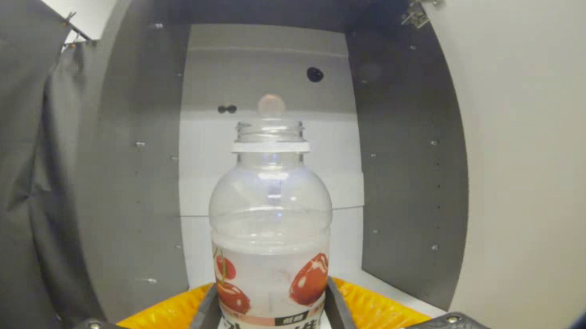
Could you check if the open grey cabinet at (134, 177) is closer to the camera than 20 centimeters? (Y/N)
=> N
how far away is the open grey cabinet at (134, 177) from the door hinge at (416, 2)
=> 50.6 centimeters
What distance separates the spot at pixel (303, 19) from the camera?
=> 51.4 centimeters
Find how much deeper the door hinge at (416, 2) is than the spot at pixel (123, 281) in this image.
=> 11.7 centimeters
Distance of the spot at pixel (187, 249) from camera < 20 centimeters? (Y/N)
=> N
